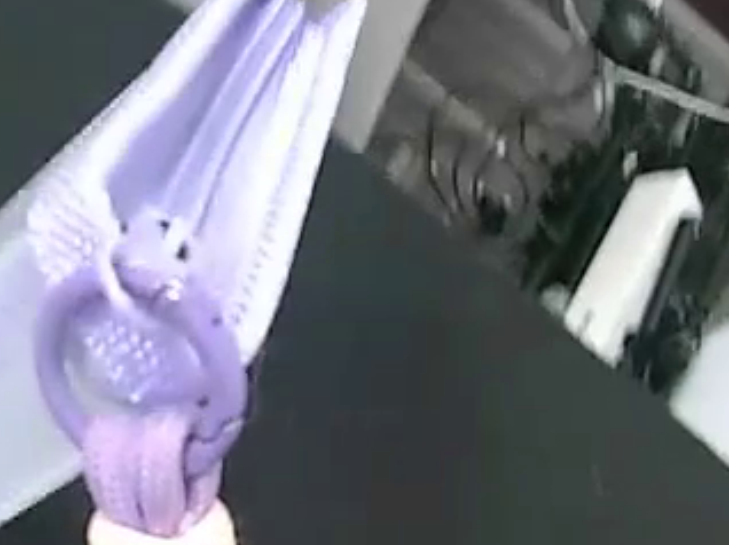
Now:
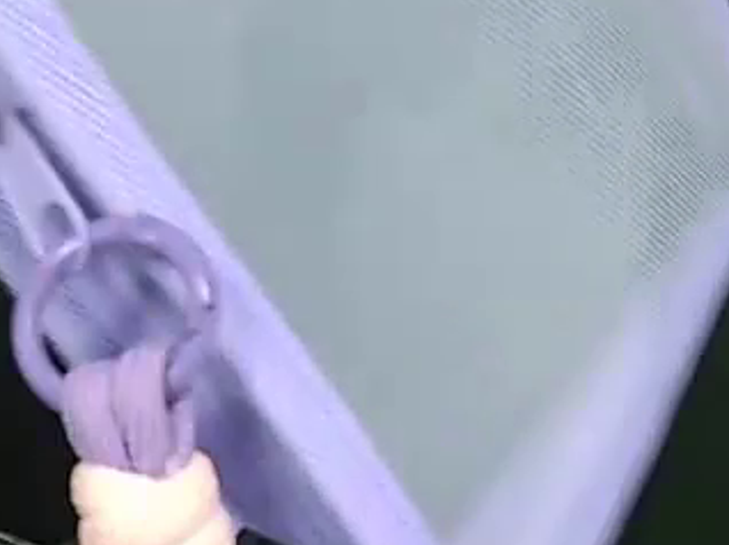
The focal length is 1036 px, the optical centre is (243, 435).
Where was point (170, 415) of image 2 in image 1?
moved
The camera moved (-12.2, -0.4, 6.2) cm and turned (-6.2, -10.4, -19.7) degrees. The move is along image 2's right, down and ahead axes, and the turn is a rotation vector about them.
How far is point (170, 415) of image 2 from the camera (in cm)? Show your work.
Same point in image 1: it moved, so can't triangulate
Depth ≈ 12.0 cm
